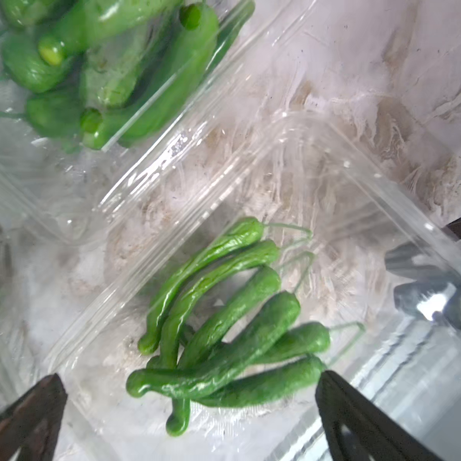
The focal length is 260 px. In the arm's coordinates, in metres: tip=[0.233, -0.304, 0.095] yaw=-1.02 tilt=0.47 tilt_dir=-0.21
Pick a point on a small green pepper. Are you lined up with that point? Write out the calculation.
Small green pepper: at (243, 234)
Going straight down, the gripper lands at: (156, 312)
Error right in the picture ≈ 0.052 m
Error up in the picture ≈ 0.043 m
Picture right, in the arm's axes = (cos(yaw), sin(yaw)) = (cos(-1.02), sin(-1.02)) = (0.523, -0.852)
Picture up, in the arm's axes = (-sin(yaw), cos(yaw)) = (0.852, 0.523)
Move = error right · picture right + error up · picture up = 0.052 · (0.523, -0.852) + 0.043 · (0.852, 0.523) = (0.064, -0.022) m
New position = tip + move = (0.233, -0.304) + (0.064, -0.022) = (0.297, -0.326) m
Distance to move = √(0.064² + (-0.022)²) = 0.068 m
Lined up (within 0.02 m)? 0.068 ≥ 0.02, so no
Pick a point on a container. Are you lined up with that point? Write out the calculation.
Container: at (297, 176)
Going straight down, the gripper lands at: (156, 312)
Error right in the picture ≈ 0.111 m
Error up in the picture ≈ 0.078 m
Picture right, in the arm's axes = (cos(yaw), sin(yaw)) = (cos(-1.02), sin(-1.02)) = (0.523, -0.852)
Picture up, in the arm's axes = (-sin(yaw), cos(yaw)) = (0.852, 0.523)
Move = error right · picture right + error up · picture up = 0.111 · (0.523, -0.852) + 0.078 · (0.852, 0.523) = (0.125, -0.054) m
New position = tip + move = (0.233, -0.304) + (0.125, -0.054) = (0.358, -0.358) m
Distance to move = √(0.125² + (-0.054)²) = 0.136 m
Lined up (within 0.02 m)? 0.136 ≥ 0.02, so no
